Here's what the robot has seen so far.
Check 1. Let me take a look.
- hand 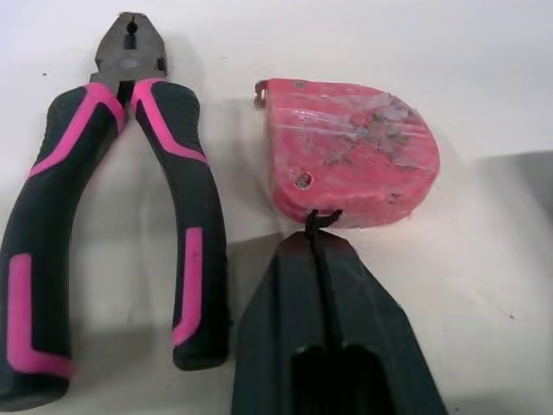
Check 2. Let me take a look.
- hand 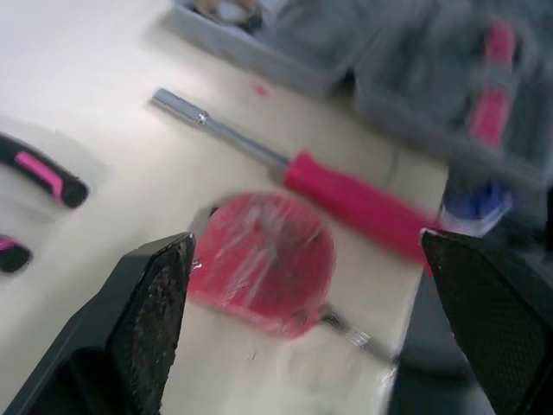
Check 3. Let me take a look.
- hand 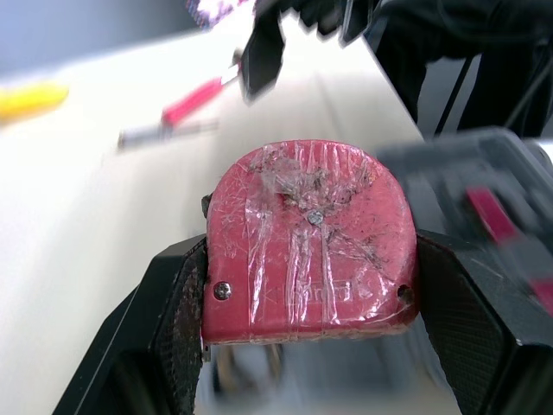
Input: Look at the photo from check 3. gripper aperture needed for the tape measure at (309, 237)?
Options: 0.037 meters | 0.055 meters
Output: 0.055 meters
